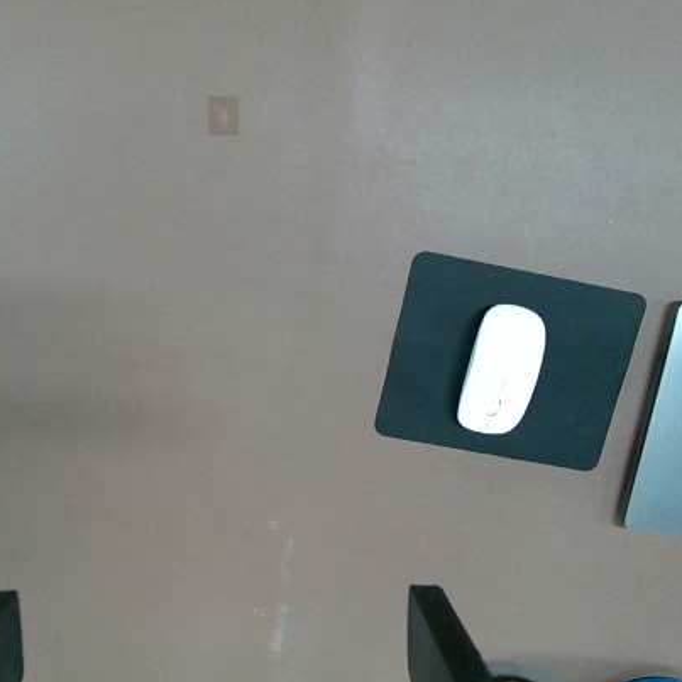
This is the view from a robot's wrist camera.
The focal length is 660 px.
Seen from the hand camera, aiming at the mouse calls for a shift up.
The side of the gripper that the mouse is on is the right.
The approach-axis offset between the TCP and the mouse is 0.383m.
